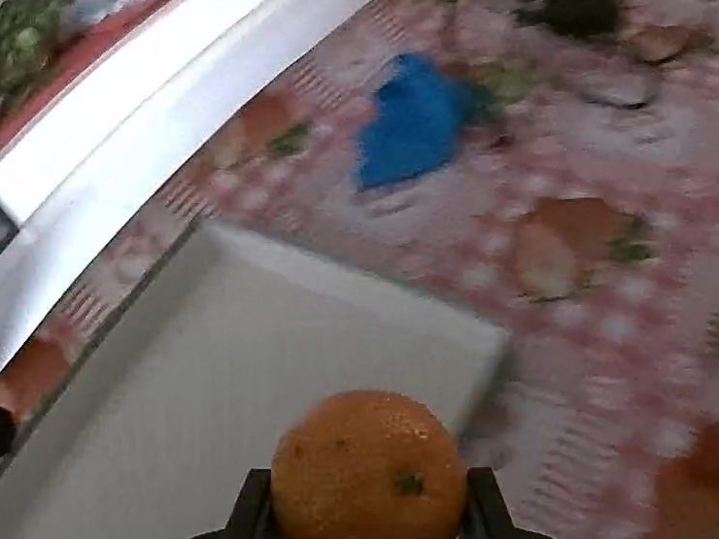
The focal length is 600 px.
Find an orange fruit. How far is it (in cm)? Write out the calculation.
Pixel: (366, 475)
Opposite edges: (271, 490), (464, 490)
Span in pixels = 464 − 271 = 193 px
Actual span ≈ 3.6 cm
Distance from the camera = focal length × actual span / span in pixels = 600 × 3.6 / 193 = 11.2 cm
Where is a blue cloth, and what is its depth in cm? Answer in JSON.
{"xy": [421, 107], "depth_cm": 38.2}
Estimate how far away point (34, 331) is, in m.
0.330
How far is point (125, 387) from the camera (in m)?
0.328
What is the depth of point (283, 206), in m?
0.389
